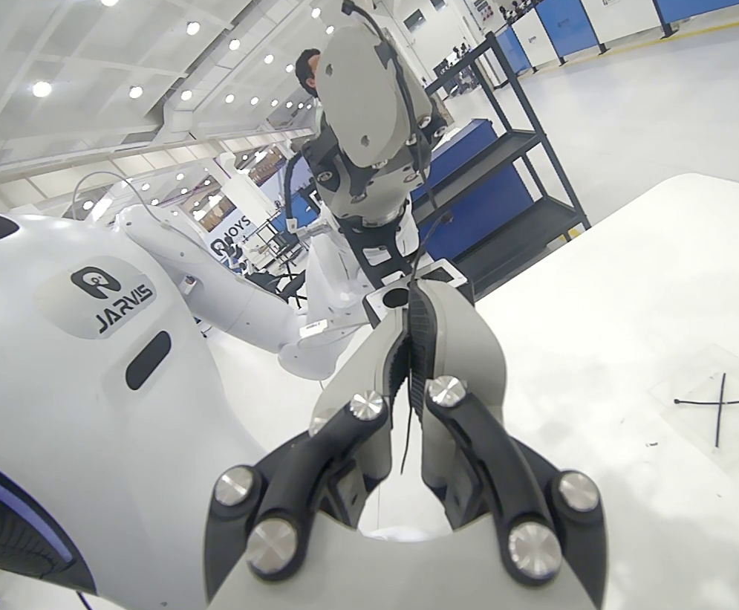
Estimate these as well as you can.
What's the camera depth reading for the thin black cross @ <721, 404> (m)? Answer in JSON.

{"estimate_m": 0.33}

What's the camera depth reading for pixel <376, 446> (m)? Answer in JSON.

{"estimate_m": 0.09}

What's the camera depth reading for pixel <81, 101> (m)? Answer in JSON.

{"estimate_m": 4.42}

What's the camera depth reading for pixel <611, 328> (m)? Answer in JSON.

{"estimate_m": 0.50}

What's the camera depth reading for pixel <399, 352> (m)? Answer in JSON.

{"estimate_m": 0.11}

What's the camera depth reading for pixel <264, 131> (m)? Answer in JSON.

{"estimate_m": 6.39}

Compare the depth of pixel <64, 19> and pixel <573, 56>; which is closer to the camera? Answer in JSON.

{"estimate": "pixel <64, 19>"}

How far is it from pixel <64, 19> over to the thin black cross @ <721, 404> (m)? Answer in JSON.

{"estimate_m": 5.33}

